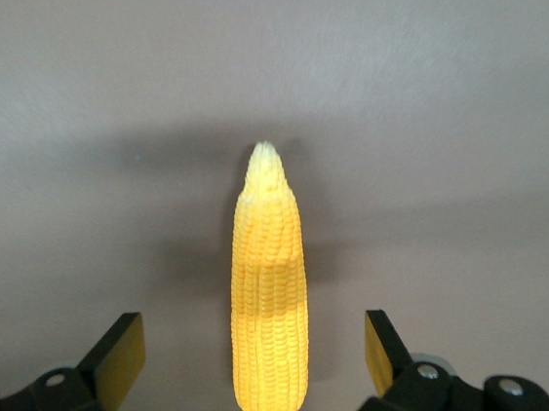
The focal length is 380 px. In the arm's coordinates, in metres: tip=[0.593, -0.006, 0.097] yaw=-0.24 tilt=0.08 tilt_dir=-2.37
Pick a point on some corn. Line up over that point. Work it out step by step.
Corn: at (268, 288)
Going straight down, the gripper lands at: (264, 266)
Offset right in the image ≈ 0.002 m
Offset up in the image ≈ -0.014 m
Image right, in the arm's axes = (cos(yaw), sin(yaw)) = (cos(-0.24), sin(-0.24)) = (0.971, -0.238)
Image up, in the arm's axes = (-sin(yaw), cos(yaw)) = (0.238, 0.971)
Move = offset right × image right + offset up × image up = 0.002 × (0.971, -0.238) + (-0.014) × (0.238, 0.971) = (-0.001, -0.014) m
New position = tip + move = (0.593, -0.006) + (-0.001, -0.014) = (0.592, -0.020) m
Length of the move = √((-0.001)² + (-0.014)²) = 0.014 m
Lined up to begin with (within 0.02 m)? 0.014 < 0.02, so yes
